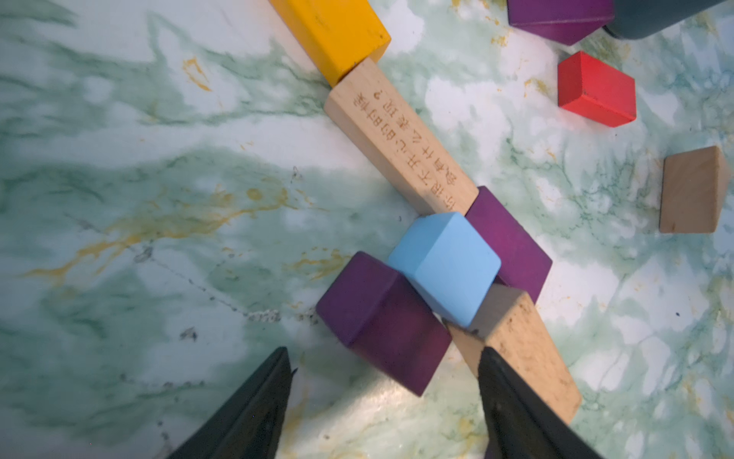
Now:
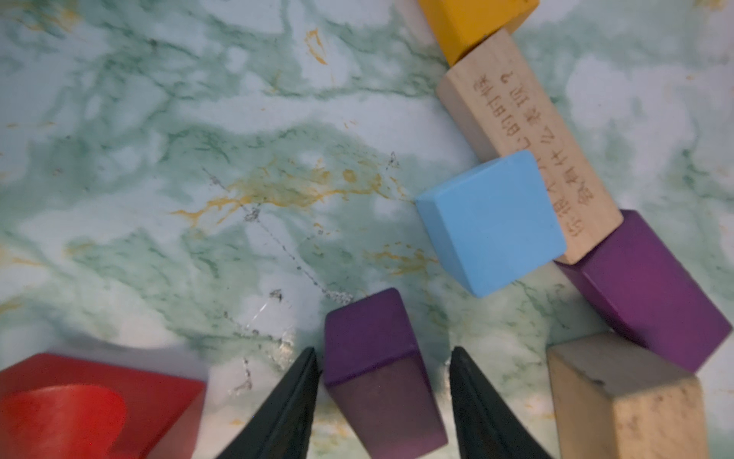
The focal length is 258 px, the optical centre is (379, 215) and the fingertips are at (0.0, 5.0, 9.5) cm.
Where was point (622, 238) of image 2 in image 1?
[480, 206]
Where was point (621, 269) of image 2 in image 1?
[484, 229]
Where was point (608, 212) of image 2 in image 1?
[469, 188]
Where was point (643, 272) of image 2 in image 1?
[497, 228]
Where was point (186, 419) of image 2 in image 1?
out of view
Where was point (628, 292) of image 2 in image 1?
[491, 246]
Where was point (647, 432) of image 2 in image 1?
[512, 348]
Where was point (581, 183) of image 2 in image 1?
[446, 169]
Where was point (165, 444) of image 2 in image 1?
out of view
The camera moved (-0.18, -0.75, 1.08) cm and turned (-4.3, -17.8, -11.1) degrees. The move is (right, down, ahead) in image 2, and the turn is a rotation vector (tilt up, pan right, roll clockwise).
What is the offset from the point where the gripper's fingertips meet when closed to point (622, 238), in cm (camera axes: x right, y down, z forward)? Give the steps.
In image 1: (480, 206)
Lens distortion: small
With the camera's turn undone = (480, 206) rotated by (4.3, 17.8, 11.1) degrees = (591, 215)
Disparity in x = 591 - 622 = -31 px
Pixels from centre = 591 - 379 = 212 px
Depth = (focal length * move right - pixels from centre * move ahead) / disparity = (258 * (-0.18) - 212 * 1.08) / (-31) = (-46.44 - 228.96) / (-31) = -275.4 / (-31) = 8.9 cm
Right of the camera = (x - centre x) * depth / focal length = (622 - 379) * 8.9 / 258 = 8.4 cm
Down from the camera = (y - centre y) * depth / focal length = (238 - 215) * 8.9 / 258 = 0.8 cm
From the fingertips = (right, down, depth) - fingertips = (8.4, 0.8, 8.9) - (0.0, 5.0, 9.5) = (8.4, -4.2, -0.6) cm
Would the fingertips close on that exact spot? no
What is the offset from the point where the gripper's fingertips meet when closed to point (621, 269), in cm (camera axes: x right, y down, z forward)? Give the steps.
In image 1: (484, 229)
Lens distortion: small
With the camera's turn undone = (484, 229) rotated by (4.3, 17.8, 11.1) degrees = (590, 243)
Disparity in x = 590 - 621 = -31 px
Pixels from centre = 590 - 379 = 211 px
Depth = (focal length * move right - pixels from centre * move ahead) / disparity = (258 * (-0.18) - 211 * 1.08) / (-31) = (-46.44 - 227.88) / (-31) = -274.32 / (-31) = 8.8 cm
Right of the camera = (x - centre x) * depth / focal length = (621 - 379) * 8.8 / 258 = 8.3 cm
Down from the camera = (y - centre y) * depth / focal length = (269 - 215) * 8.8 / 258 = 1.8 cm
From the fingertips = (right, down, depth) - fingertips = (8.3, 1.8, 8.8) - (0.0, 5.0, 9.5) = (8.3, -3.2, -0.7) cm
Would the fingertips close on that exact spot? no
